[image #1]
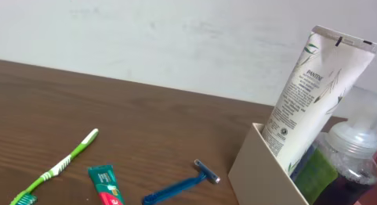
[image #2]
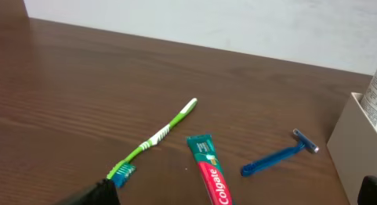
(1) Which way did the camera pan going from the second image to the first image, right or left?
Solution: right
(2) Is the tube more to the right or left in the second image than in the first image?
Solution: right
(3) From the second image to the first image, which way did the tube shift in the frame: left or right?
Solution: left
